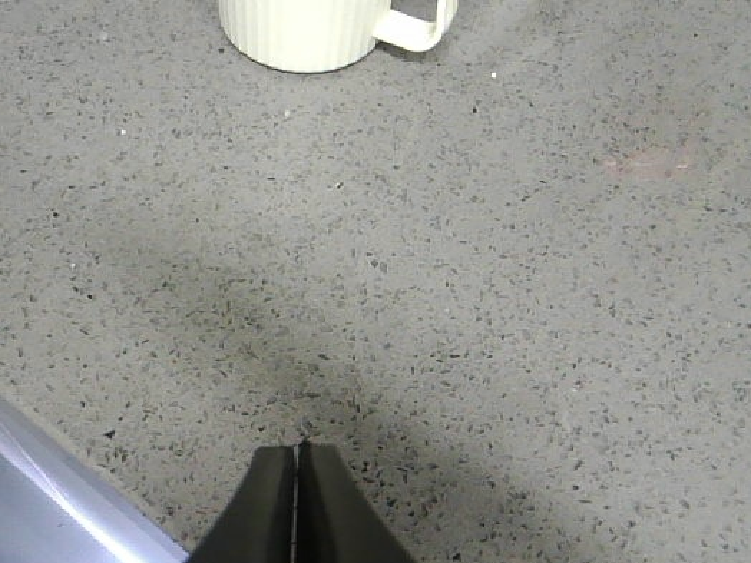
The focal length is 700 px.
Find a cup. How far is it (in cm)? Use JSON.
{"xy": [305, 36], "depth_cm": 28.8}
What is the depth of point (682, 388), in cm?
24.2
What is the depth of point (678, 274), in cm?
26.6
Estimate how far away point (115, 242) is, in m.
0.26
